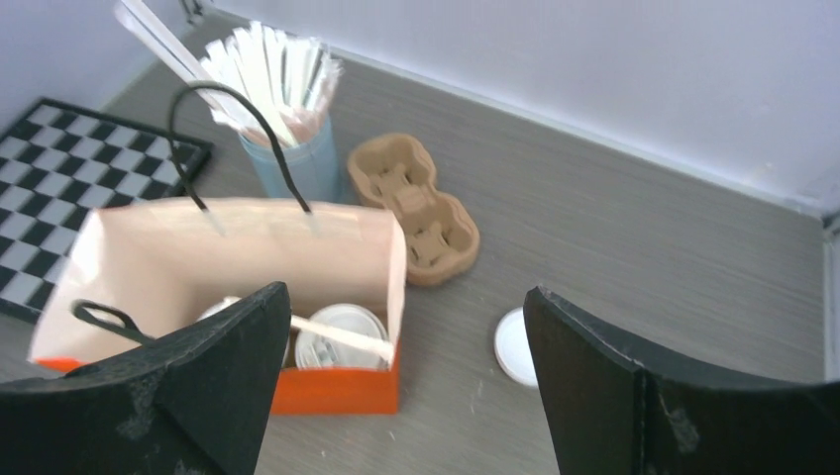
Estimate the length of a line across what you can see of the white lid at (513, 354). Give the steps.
Real span: about 7.8 cm
Edges: (505, 315), (519, 382)
Span in pixels = sqrt((519 - 505)^2 + (382 - 315)^2) = 68 px
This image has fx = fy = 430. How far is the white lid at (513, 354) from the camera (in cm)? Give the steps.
Distance = focal length * real span / span in pixels = 430 * 7.8 / 68 = 49.3 cm
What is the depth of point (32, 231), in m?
0.565
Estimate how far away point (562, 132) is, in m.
0.701
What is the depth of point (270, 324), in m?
0.130
